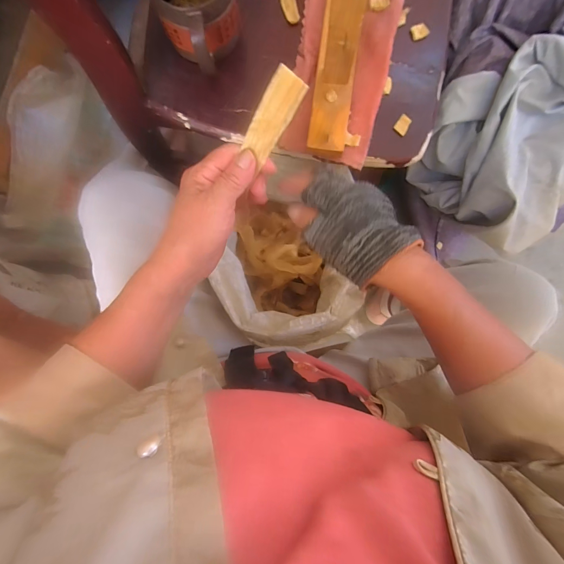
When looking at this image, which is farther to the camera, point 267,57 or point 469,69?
point 469,69

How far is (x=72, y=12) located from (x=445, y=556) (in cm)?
47.7

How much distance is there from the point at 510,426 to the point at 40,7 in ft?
1.718

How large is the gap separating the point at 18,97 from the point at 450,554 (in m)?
0.898

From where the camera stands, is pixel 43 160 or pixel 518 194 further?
pixel 43 160

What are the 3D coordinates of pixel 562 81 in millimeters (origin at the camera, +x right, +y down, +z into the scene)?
(415, -297, 460)

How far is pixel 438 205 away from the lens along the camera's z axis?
59.8 centimetres

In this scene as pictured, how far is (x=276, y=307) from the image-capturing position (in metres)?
0.614

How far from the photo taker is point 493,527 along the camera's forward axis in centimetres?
16.8

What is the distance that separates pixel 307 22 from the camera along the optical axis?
0.408 metres

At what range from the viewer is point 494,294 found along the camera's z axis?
39.8 centimetres

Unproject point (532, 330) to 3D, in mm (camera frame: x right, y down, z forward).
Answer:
(295, 57, 365)

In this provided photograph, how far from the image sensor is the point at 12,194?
2.163ft

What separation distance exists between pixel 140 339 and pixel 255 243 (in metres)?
0.320

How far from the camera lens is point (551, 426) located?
0.226m

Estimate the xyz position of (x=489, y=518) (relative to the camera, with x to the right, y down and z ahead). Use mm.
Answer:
(115, 131, 172)

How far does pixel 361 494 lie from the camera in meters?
0.177

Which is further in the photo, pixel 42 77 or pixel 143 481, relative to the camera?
pixel 42 77

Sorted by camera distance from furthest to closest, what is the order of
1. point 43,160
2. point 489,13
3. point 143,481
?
point 43,160 > point 489,13 > point 143,481

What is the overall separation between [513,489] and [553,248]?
4.111ft

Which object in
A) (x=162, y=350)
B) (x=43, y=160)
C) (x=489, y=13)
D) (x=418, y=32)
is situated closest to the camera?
(x=162, y=350)

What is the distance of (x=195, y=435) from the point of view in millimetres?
169

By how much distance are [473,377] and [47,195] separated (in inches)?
32.03
